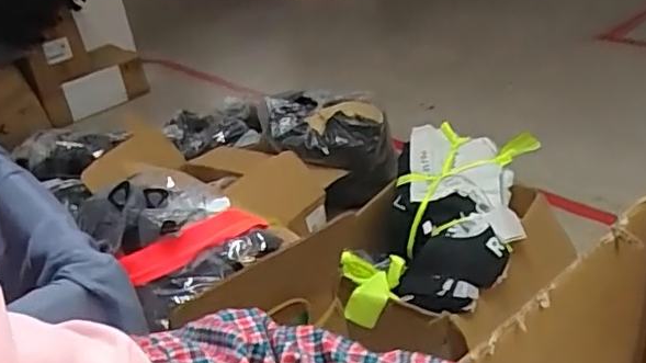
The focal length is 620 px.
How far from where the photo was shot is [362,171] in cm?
179.7

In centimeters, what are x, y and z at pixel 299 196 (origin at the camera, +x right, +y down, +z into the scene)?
(-6.3, 4.2, 169.6)

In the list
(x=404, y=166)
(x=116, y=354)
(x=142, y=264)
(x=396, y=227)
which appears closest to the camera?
(x=116, y=354)

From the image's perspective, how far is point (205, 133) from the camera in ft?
7.289

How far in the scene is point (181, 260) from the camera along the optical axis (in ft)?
3.099

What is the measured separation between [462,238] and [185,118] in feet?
4.301

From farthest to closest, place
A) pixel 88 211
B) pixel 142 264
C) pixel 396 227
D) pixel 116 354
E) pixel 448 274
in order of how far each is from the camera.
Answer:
pixel 396 227 → pixel 448 274 → pixel 88 211 → pixel 142 264 → pixel 116 354

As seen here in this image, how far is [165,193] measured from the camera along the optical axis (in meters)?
1.060

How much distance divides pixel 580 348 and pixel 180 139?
1.894 metres

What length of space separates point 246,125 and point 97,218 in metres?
1.166

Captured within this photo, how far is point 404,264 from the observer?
4.467ft

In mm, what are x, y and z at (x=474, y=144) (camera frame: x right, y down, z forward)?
(381, -94, 1564)

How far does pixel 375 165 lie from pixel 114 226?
36.25 inches

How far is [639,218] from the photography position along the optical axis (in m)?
0.516

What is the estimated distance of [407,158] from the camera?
5.336ft

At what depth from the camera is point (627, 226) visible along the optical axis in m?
0.510

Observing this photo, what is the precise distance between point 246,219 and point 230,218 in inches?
1.17

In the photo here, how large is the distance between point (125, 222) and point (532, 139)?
0.920 metres

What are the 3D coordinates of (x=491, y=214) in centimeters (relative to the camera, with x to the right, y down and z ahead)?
(36.9, 7.2, 135.6)

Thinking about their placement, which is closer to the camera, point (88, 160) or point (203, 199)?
point (203, 199)

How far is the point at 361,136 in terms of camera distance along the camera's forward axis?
1.750 meters

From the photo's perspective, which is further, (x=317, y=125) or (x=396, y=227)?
(x=317, y=125)

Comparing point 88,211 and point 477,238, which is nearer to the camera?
point 88,211
